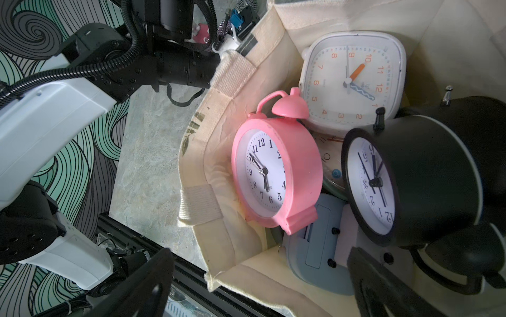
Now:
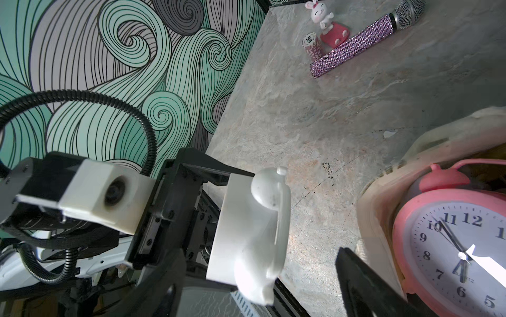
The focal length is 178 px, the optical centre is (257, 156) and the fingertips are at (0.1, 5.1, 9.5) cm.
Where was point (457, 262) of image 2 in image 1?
[263, 178]
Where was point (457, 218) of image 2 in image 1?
[257, 146]
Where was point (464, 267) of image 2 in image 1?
[266, 180]
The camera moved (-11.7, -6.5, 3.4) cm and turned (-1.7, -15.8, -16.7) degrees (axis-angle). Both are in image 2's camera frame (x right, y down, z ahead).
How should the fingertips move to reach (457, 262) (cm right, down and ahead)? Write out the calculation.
In image 1: (263, 178)
Lens distortion: small
Without the rotation = (263, 178) rotated by (1.7, 15.8, 16.7) degrees = (307, 182)
Disparity in x = 307 - 457 = -150 px
Pixels from centre = 307 - 257 = 50 px
Depth = (focal length × move right - pixels from centre × move ahead) / disparity = (178 × (-11.7) - 50 × 3.4) / (-150) = (-2082.6 - 170) / (-150) = -2252.6 / (-150) = 15.0 cm
Right of the camera ≈ 16.9 cm
Down from the camera ≈ 8.3 cm
From the fingertips = (right, down, depth) - fingertips = (16.9, 8.3, 15.0) - (0.1, 5.1, 9.5) = (16.8, 3.2, 5.5) cm
Would the fingertips close on that exact spot? no
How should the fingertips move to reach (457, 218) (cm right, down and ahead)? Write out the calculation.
In image 1: (257, 146)
Lens distortion: small
Without the rotation = (257, 146) rotated by (1.7, 15.8, 16.7) degrees = (311, 148)
Disparity in x = 311 - 457 = -146 px
Pixels from centre = 311 - 257 = 54 px
Depth = (focal length × move right - pixels from centre × move ahead) / disparity = (178 × (-11.7) - 54 × 3.4) / (-146) = (-2082.6 - 183.6) / (-146) = -2266.2 / (-146) = 15.5 cm
Right of the camera ≈ 17.5 cm
Down from the camera ≈ 5.1 cm
From the fingertips = (right, down, depth) - fingertips = (17.5, 5.1, 15.5) - (0.1, 5.1, 9.5) = (17.4, 0.0, 6.0) cm
Would the fingertips close on that exact spot? no
